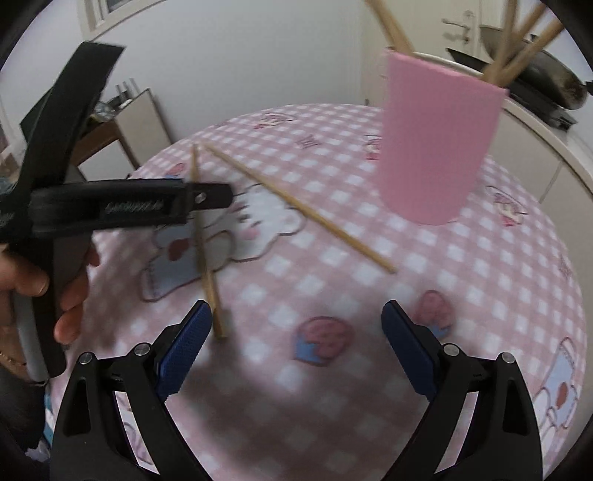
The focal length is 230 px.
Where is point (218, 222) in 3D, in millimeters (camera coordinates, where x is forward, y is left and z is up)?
(160, 55, 14)

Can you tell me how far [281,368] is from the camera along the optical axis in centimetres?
9.8

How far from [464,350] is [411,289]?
48 mm

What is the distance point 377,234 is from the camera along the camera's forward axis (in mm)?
139

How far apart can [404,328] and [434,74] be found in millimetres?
117

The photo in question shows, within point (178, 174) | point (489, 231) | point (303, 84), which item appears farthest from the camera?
point (303, 84)

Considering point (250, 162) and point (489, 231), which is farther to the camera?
point (250, 162)

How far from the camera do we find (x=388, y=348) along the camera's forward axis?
97mm

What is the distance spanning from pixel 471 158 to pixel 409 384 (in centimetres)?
12.5

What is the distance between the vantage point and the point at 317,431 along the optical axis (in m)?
0.077

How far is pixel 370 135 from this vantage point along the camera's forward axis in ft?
0.699

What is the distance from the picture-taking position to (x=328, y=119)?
0.802 ft

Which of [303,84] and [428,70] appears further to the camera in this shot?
[303,84]

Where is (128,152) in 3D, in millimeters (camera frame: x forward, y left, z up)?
(719, 694, 373)

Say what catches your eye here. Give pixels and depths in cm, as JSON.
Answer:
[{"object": "worktop", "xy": [482, 281], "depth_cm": 10.7}, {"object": "pink cup", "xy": [437, 148], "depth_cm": 10.1}]

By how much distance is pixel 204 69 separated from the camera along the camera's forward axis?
99.2 centimetres

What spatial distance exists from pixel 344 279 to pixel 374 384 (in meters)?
0.059

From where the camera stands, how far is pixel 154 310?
0.399 feet
